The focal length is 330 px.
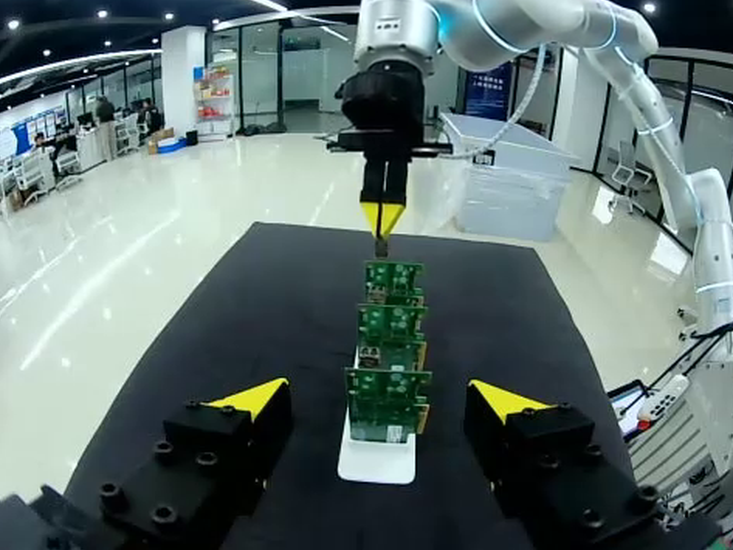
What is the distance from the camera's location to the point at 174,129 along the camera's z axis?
4.890 m

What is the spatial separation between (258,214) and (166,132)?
13.486ft

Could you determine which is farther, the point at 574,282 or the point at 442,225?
the point at 442,225

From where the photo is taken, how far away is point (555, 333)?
475 mm

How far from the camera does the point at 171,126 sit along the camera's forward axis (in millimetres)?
4860

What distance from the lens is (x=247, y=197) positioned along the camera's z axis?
9.855 feet

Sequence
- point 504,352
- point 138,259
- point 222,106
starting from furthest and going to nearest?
point 222,106
point 138,259
point 504,352

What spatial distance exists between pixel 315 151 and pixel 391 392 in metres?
4.539

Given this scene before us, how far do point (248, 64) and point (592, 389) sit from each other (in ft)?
21.332

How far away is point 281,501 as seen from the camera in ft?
0.870

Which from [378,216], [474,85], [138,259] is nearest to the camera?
[378,216]

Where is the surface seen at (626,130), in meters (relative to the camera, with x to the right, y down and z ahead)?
(4.168, -2.312, 3.621)

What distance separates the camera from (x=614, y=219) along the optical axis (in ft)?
9.861

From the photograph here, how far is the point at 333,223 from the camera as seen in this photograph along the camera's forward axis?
8.247ft

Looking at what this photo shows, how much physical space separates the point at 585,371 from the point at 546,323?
0.119 m

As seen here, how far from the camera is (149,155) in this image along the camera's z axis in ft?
15.634

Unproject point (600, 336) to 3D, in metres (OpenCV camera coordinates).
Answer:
(1.298, 0.362, 1.460)

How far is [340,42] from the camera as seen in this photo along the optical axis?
4.643m

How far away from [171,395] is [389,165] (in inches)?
15.59

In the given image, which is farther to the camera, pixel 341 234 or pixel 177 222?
pixel 177 222

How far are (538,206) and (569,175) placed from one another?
1.167 feet

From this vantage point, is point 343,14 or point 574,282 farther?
point 343,14

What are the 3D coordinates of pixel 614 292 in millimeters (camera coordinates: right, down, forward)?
(1739, 137, 1815)
